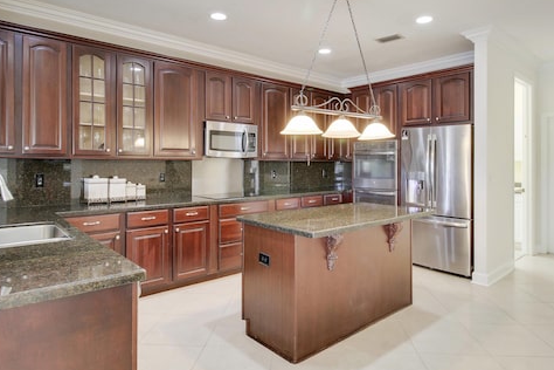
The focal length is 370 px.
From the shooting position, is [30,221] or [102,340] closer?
[102,340]

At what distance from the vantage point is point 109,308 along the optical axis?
1.45 metres

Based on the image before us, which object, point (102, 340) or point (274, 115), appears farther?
point (274, 115)

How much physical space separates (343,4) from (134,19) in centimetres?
197

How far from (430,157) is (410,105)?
0.78m

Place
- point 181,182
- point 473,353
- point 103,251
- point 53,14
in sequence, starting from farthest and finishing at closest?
point 181,182 > point 53,14 > point 473,353 > point 103,251

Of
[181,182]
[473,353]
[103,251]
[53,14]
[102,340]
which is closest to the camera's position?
[102,340]

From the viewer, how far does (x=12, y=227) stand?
2.56 metres

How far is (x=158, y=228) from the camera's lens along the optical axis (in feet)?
11.9

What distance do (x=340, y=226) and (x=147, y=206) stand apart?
199 centimetres

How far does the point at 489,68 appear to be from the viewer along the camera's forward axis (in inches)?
148

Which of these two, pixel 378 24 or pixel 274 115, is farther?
pixel 274 115

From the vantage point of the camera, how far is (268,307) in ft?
8.74

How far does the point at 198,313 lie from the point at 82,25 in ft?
9.34

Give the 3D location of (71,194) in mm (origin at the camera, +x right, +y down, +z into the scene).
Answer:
(-2028, 94, 3655)

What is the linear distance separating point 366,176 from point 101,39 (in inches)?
144

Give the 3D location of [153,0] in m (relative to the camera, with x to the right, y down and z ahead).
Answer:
(-1.04, -1.56, 3.05)

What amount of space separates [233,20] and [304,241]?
7.51 ft

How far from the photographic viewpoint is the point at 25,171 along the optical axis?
3383 mm

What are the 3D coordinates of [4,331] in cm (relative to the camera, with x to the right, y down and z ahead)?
(-92, 49, 127)

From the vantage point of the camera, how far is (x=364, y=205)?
11.7ft

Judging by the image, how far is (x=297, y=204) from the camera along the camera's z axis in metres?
4.79

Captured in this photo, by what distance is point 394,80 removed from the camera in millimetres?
4841
